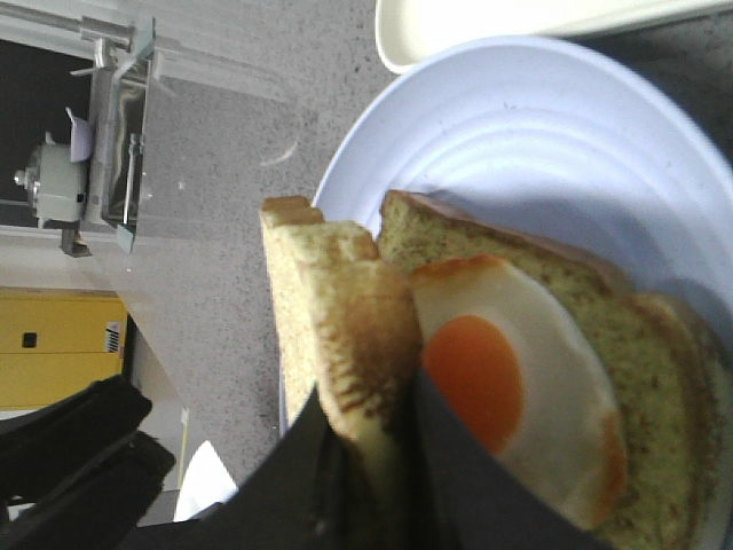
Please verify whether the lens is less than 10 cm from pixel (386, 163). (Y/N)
N
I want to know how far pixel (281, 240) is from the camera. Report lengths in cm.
11.6 cm
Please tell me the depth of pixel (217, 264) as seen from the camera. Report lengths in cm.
48.1 cm
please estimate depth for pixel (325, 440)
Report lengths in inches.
3.4 in
